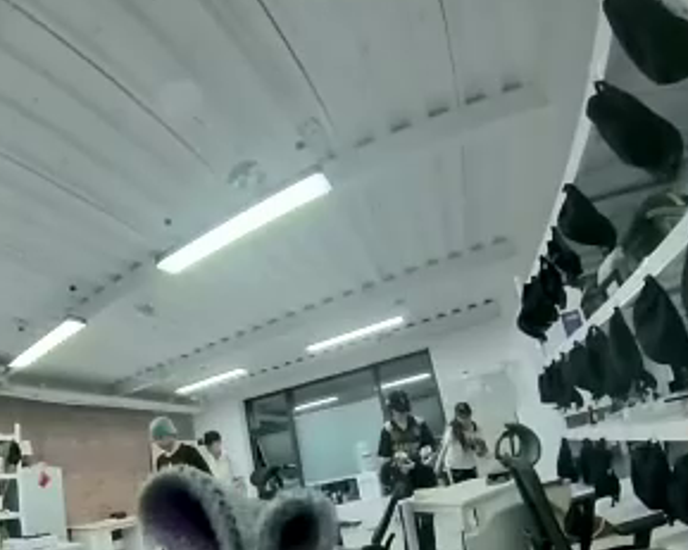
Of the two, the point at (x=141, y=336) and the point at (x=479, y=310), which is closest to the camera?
The point at (x=141, y=336)
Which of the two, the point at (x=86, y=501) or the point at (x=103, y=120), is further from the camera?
The point at (x=86, y=501)
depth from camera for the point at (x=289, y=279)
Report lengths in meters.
3.59 m
